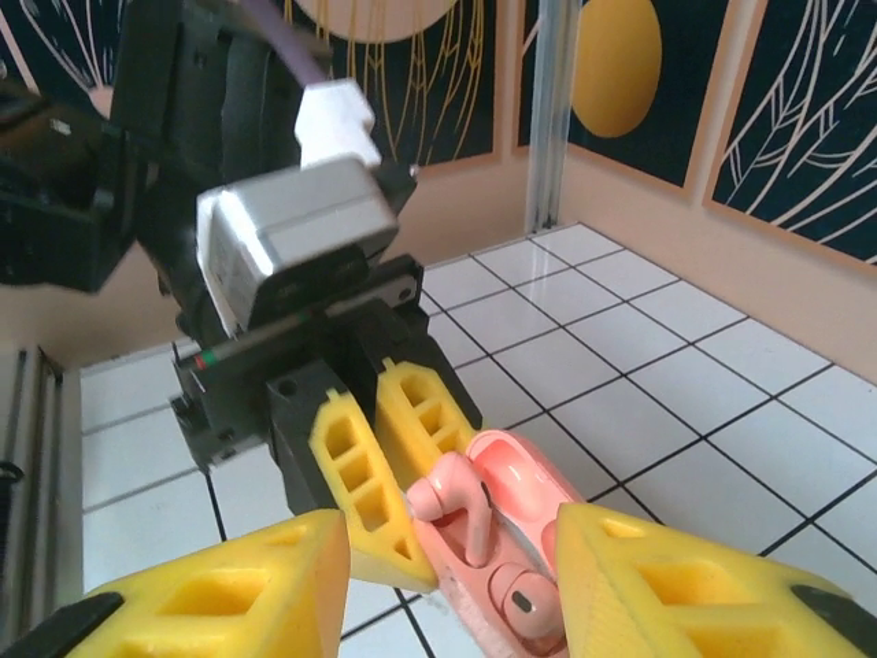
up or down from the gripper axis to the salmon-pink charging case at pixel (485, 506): down
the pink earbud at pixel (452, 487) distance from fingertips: 5.6 centimeters
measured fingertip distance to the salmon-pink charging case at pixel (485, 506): 5.9 centimeters
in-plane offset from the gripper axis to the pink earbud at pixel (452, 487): right 0.2 centimeters; down 3.1 centimeters
